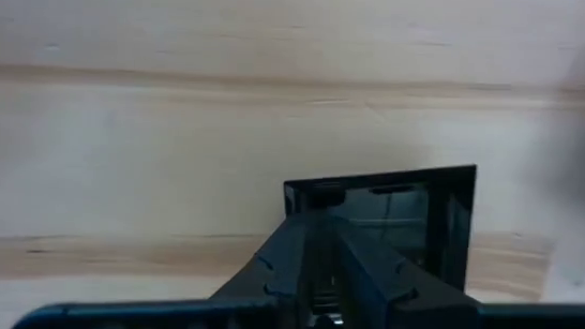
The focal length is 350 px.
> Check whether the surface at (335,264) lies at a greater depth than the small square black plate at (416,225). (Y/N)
N.
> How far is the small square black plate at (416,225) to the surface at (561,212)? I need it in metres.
roughly 0.063 m
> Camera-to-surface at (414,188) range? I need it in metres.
0.122 m from the camera.
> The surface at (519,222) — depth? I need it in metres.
The depth is 0.135 m.
